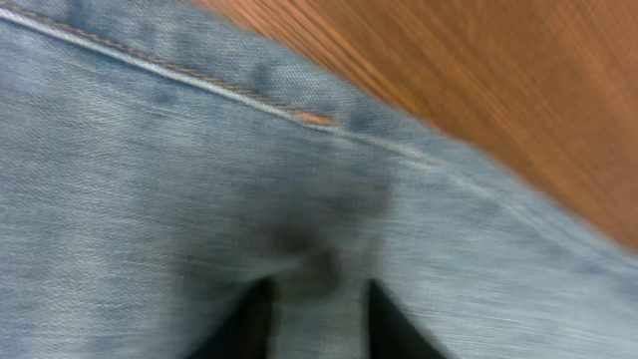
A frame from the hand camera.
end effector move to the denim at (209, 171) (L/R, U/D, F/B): left by 3.1 centimetres, then up by 3.4 centimetres, then forward by 1.3 centimetres
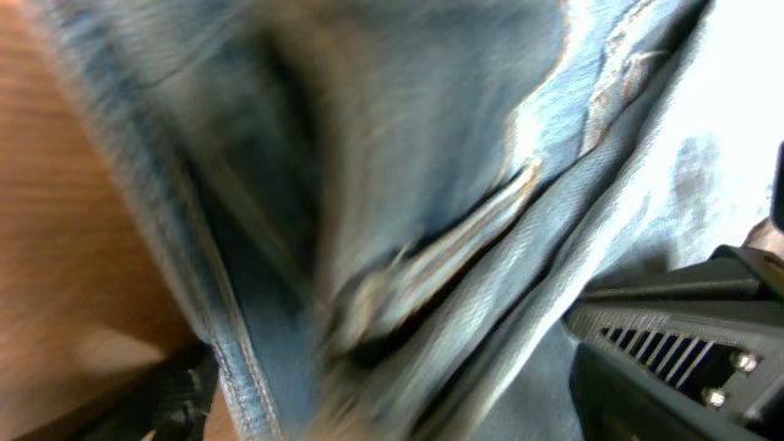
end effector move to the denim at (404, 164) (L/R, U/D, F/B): right by 0.4 centimetres, then up by 3.8 centimetres, then forward by 3.5 centimetres
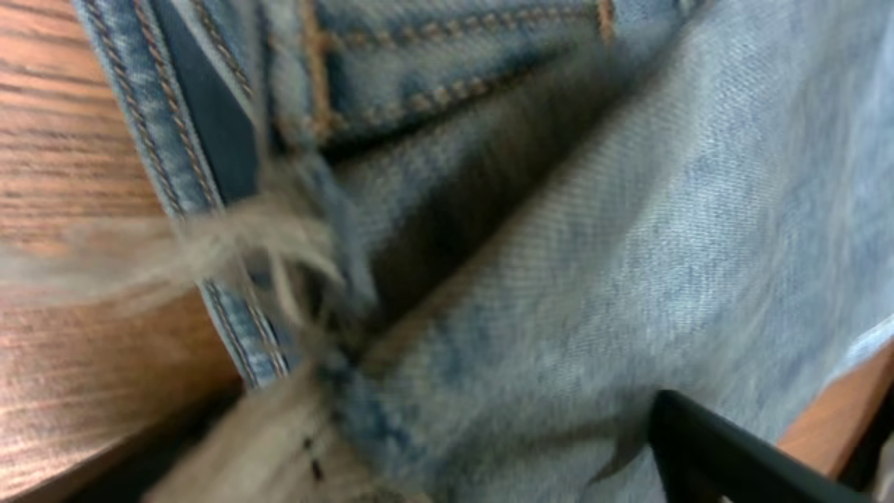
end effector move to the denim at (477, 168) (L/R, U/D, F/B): right by 0.7 centimetres, then up by 4.6 centimetres, then forward by 2.4 centimetres
